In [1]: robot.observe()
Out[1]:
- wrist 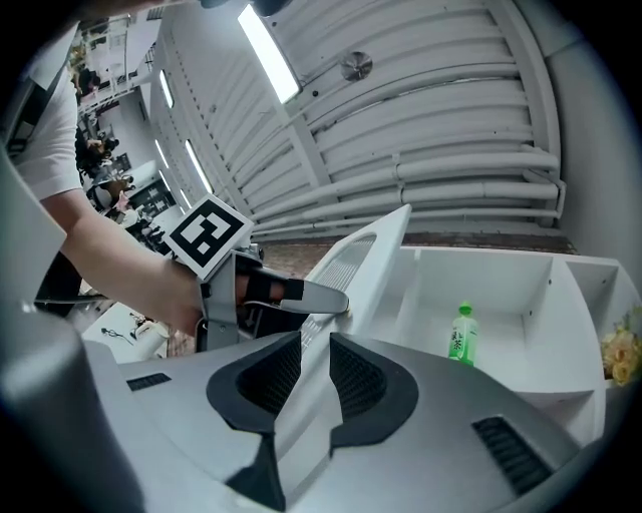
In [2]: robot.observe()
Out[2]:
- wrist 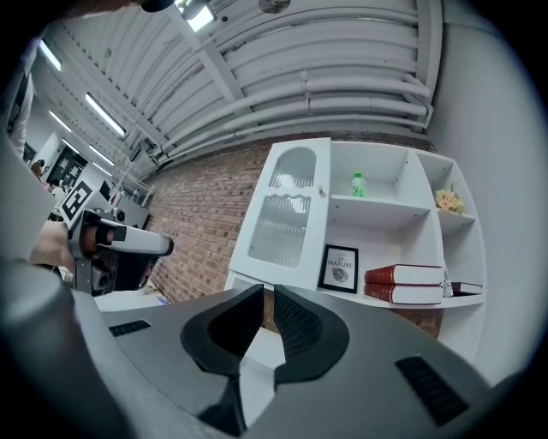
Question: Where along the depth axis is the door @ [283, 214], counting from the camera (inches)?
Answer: Approximately 17.9 inches.

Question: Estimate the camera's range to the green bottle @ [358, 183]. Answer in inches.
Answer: Approximately 19.2 inches.

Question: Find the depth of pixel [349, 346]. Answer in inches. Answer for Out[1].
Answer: Approximately 3.4 inches.

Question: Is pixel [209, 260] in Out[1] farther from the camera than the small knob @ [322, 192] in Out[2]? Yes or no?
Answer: No.

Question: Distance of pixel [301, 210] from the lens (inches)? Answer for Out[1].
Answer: Approximately 65.8 inches.

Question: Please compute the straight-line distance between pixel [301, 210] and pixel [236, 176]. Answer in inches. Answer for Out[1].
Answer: Approximately 67.4 inches.

